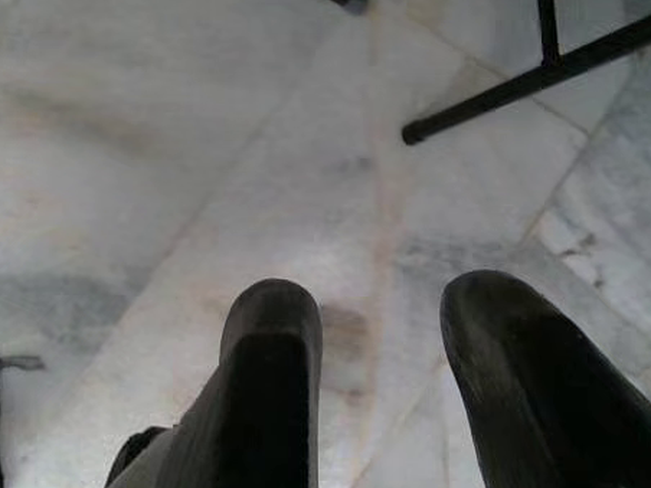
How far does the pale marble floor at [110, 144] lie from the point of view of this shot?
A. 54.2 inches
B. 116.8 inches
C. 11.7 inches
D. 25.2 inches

D. 25.2 inches

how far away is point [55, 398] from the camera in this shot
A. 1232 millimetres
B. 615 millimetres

B. 615 millimetres

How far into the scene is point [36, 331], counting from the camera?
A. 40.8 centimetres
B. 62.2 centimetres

B. 62.2 centimetres

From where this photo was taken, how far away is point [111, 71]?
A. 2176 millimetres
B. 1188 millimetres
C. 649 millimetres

C. 649 millimetres

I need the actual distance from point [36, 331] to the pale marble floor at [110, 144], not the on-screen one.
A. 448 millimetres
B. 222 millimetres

B. 222 millimetres

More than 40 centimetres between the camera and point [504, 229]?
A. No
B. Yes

B. Yes

